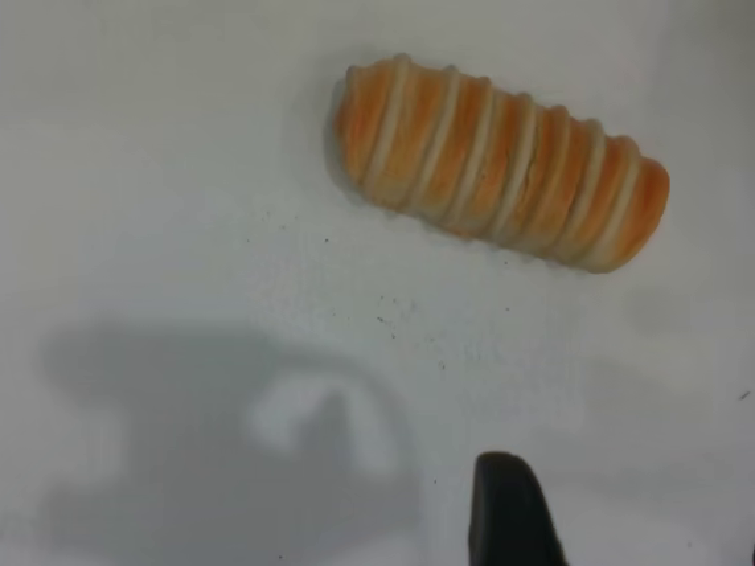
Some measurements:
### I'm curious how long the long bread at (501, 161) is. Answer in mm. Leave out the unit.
134

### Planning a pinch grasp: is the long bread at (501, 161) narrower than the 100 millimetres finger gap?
Yes

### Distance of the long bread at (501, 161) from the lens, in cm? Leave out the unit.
30.0

